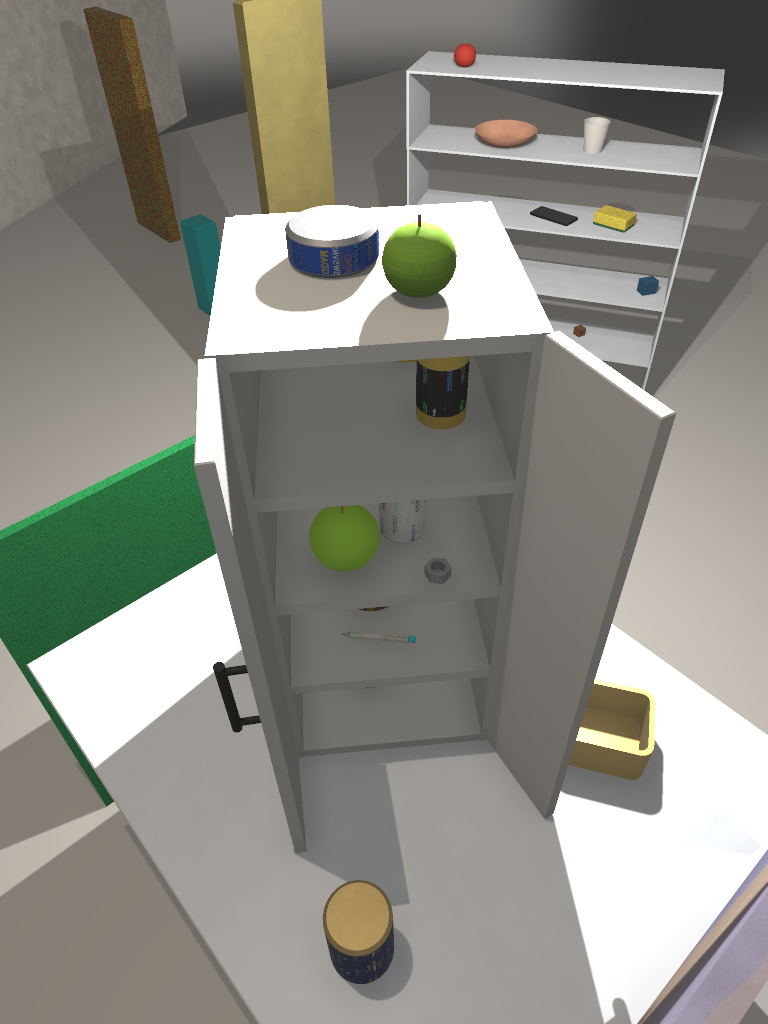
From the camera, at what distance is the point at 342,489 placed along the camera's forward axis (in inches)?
27.80

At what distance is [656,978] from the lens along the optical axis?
2.742 ft

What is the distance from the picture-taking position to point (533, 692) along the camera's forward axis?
858mm

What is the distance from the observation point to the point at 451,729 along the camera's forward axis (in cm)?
104.3

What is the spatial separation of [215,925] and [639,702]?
613 mm

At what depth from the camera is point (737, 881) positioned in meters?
0.91

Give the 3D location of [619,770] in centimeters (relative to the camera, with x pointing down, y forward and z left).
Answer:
(34.2, 99.3, -31.2)

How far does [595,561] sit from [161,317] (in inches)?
117.65

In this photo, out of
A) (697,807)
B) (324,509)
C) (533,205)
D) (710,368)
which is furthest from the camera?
(710,368)

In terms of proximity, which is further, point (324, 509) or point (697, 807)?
point (697, 807)

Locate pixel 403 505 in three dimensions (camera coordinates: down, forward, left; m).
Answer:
(-0.007, 0.823, -0.021)

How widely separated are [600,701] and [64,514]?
87.5cm

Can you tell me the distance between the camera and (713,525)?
7.495ft

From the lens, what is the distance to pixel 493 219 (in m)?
0.76

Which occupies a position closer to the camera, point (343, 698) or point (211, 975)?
point (343, 698)

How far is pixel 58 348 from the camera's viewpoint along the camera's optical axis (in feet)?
10.17

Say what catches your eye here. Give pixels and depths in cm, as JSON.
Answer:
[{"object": "nut", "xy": [437, 575], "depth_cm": 81.5}]

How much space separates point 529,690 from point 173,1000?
1.07 m
